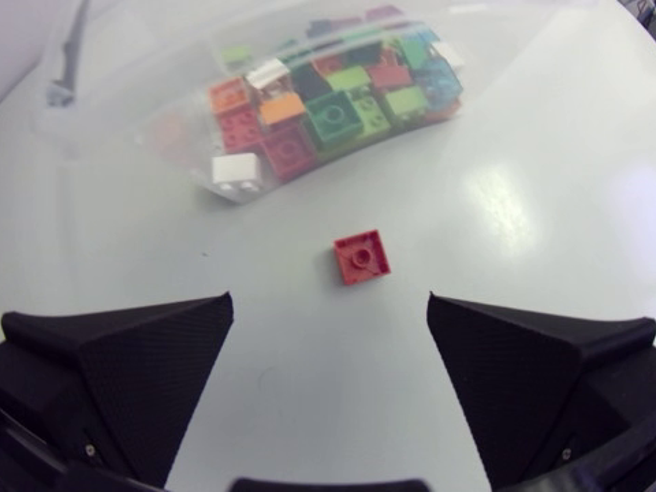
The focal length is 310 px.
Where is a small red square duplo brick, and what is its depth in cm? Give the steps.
Position in the image: (361, 257)
Endpoints: (355, 236), (368, 279)
Apparent size = √((368 − 355)² + (279 − 236)²) = 45 px
Physical size ≈ 3.2 cm
Distance from the camera = focal length × physical size / apparent size = 310 × 3.2 / 45 = 22.0 cm
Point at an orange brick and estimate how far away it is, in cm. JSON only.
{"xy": [284, 107], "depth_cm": 13.3}
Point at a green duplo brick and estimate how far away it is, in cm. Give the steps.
Position in the image: (336, 123)
Endpoints: (314, 126), (354, 109)
Apparent size = √((354 − 314)² + (126 − 109)²) = 43 px
Physical size ≈ 2.5 cm
Distance from the camera = focal length × physical size / apparent size = 310 × 2.5 / 43 = 18.0 cm
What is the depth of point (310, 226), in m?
0.24
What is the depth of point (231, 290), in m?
0.23
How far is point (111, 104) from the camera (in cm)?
6.8
